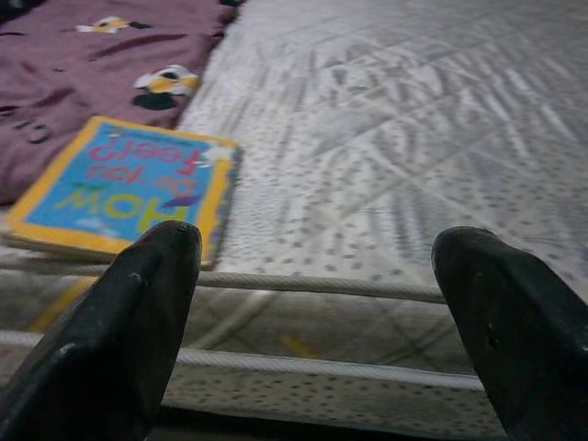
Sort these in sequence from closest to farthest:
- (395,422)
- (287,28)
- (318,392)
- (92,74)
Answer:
(318,392), (395,422), (92,74), (287,28)

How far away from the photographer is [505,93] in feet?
1.744

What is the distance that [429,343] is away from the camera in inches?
11.11

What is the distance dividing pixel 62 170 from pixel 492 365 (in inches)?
15.07

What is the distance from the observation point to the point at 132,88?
0.517 m

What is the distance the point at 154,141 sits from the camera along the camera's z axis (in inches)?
16.05

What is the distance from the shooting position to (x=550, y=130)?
0.454 meters

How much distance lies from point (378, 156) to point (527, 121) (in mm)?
214

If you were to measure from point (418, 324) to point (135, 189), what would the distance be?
0.272 m

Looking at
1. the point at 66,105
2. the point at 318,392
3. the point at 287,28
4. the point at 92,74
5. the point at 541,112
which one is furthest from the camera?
the point at 287,28

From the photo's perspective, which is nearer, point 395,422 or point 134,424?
point 134,424

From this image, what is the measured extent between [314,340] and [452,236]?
0.218 metres

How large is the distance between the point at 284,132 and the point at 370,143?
10.6cm

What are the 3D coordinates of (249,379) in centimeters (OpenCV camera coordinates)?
(-4.1, 13.9, 32.6)

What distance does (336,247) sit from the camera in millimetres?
320

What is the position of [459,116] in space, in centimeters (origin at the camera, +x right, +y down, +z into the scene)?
(21.1, -13.5, 48.3)

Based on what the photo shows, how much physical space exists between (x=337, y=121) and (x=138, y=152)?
24.1cm

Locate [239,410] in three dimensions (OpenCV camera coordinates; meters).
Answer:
(-0.059, 0.193, 0.381)

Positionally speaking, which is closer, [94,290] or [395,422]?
[94,290]

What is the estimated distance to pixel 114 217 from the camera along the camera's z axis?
1.049 ft

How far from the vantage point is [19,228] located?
290 millimetres

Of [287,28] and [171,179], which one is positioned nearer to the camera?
[171,179]

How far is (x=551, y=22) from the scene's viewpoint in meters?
0.774
